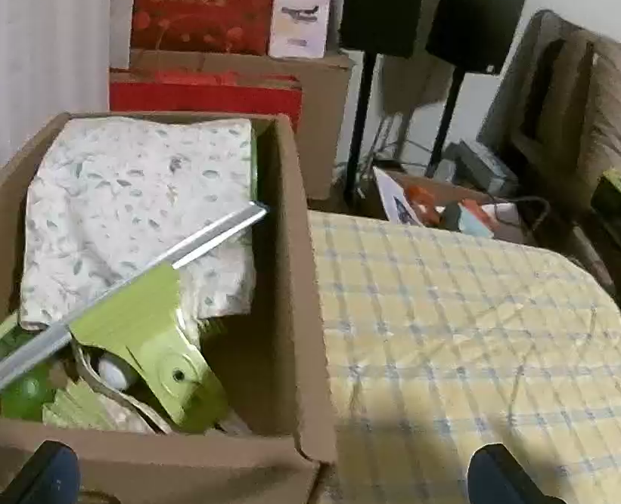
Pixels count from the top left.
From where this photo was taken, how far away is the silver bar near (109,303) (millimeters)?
259
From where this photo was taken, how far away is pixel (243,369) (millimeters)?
299
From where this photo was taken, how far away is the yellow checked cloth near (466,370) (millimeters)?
339
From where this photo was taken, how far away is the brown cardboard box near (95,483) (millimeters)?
156
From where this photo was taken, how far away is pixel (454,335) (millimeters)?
370
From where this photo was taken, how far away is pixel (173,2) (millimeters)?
643
